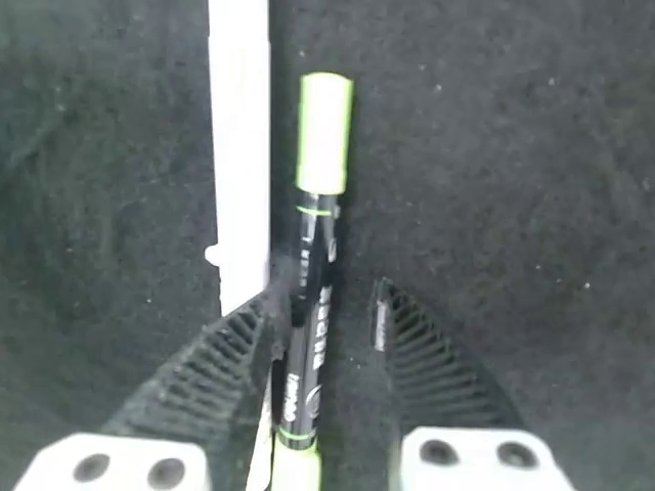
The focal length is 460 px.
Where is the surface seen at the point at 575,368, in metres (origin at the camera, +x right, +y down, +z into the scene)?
(0.068, 0.035, 0.132)

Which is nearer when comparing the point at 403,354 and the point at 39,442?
the point at 403,354

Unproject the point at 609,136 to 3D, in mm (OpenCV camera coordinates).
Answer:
(65, -26, 110)

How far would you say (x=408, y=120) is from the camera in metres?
0.11

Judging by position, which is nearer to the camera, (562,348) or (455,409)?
(455,409)

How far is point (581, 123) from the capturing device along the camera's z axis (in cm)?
10.9

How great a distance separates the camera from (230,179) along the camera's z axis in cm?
10.8

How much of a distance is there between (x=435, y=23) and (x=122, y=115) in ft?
0.25

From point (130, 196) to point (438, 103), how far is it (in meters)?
0.08

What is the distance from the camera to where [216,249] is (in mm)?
119

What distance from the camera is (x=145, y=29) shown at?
0.340ft

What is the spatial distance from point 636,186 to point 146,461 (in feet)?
0.40

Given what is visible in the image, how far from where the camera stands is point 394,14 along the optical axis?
0.336 feet

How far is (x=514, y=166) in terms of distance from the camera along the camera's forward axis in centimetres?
11.3

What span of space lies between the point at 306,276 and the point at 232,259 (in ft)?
0.06

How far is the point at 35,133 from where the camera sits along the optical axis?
111 mm

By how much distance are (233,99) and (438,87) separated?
1.84 inches

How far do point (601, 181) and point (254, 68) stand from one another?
0.286ft

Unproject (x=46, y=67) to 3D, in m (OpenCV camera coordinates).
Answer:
(-0.067, -0.041, 0.106)

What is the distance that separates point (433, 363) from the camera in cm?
9.9

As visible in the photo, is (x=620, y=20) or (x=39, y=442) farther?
(x=39, y=442)
